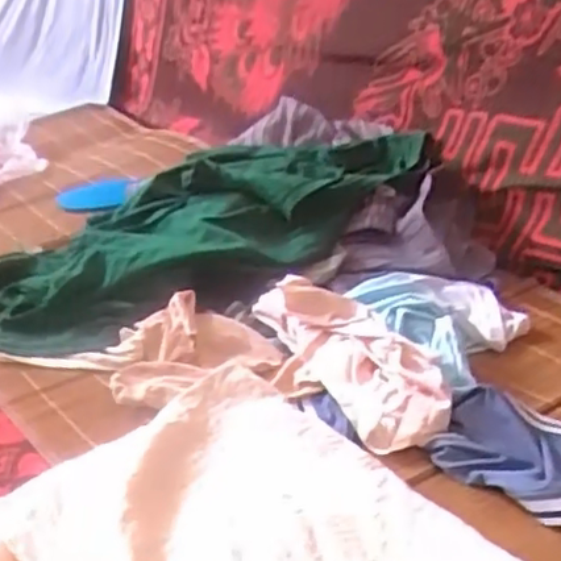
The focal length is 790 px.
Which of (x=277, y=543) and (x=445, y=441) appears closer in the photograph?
(x=277, y=543)

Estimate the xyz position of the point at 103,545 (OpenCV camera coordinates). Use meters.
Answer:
(-0.134, 0.203, 0.579)

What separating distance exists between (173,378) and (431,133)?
479 mm

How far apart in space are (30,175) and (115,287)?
0.52 meters

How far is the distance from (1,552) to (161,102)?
112.1 cm

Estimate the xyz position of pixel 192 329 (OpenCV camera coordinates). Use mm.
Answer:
(-93, 53, 834)

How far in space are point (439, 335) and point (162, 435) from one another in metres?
0.29

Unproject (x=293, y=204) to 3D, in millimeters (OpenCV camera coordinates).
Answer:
(13, -94, 1020)

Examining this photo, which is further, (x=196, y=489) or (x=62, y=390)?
(x=62, y=390)

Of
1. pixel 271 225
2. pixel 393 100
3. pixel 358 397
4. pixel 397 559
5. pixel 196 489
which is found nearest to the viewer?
pixel 397 559

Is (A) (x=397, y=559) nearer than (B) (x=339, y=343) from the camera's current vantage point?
Yes

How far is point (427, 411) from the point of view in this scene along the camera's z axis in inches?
27.76

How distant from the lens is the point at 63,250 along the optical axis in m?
1.05

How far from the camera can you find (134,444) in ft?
2.28

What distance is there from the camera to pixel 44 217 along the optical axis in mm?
1193

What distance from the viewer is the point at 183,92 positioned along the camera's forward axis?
151.9 centimetres

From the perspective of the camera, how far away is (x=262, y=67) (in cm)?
130.4

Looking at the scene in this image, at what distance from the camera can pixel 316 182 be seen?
1.05m

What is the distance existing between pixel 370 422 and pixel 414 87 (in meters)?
0.52

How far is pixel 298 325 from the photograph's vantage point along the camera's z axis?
84.5 centimetres

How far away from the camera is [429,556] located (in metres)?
0.58

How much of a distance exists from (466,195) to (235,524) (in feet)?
1.85

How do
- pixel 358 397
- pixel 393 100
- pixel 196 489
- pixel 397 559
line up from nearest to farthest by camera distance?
pixel 397 559
pixel 196 489
pixel 358 397
pixel 393 100
